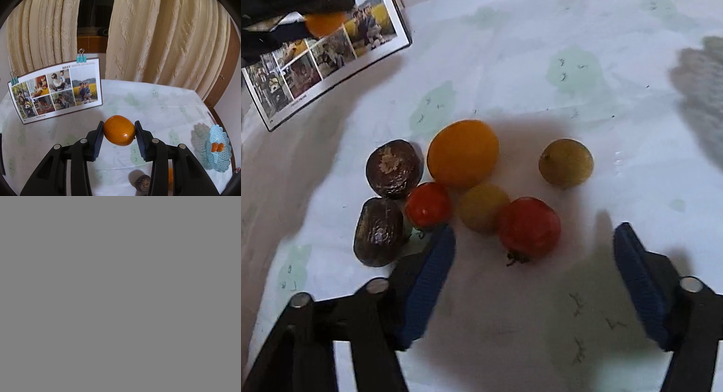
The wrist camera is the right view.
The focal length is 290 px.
**3 inches: is the red pomegranate at <529, 226> farther than that from the camera? (yes/no)**
Yes.

**10 inches: is the red tomato at <428, 205> farther than that from the camera? (yes/no)**
No.

**9.5 inches: is the spot at <447, 179> farther than that from the camera? (yes/no)**
No.

**3 inches: is the spot at <639, 211> farther than that from the camera? (yes/no)**
Yes.

